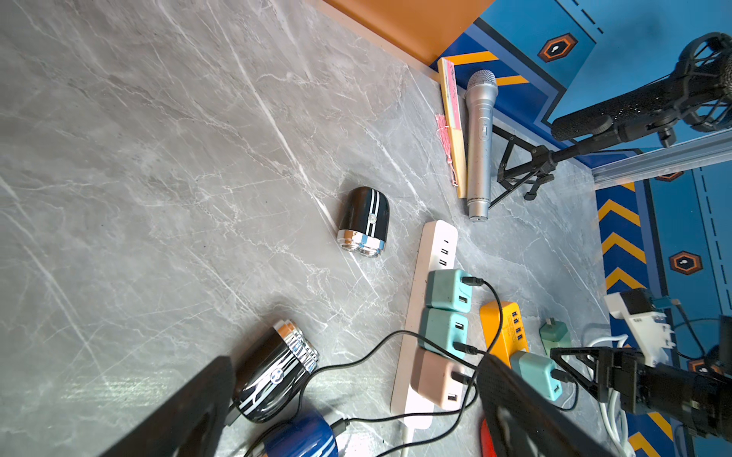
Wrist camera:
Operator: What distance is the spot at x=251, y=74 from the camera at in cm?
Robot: 27.3
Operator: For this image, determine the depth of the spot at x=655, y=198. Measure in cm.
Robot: 60.0
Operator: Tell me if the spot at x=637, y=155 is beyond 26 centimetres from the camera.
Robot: yes
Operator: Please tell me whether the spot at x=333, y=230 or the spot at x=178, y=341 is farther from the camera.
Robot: spot at x=333, y=230
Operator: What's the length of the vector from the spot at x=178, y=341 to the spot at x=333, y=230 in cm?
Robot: 16.7
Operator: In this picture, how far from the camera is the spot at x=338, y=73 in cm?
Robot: 32.6
